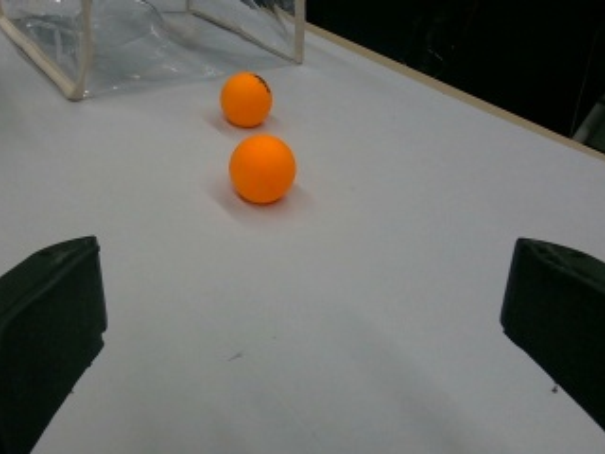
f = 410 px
To get the orange ball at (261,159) onto the bag at (104,44), is the required image direction down or up?
up
If the gripper fingers can only open to 3.3 in, is the orange ball too wide to fit between them?
no
Would carrying the bag at (104,44) to the orange ball move it farther from the camera or closer to the camera?
closer
State whether the bag at (104,44) lies to the right or left of the orange ball as seen in the image.
left
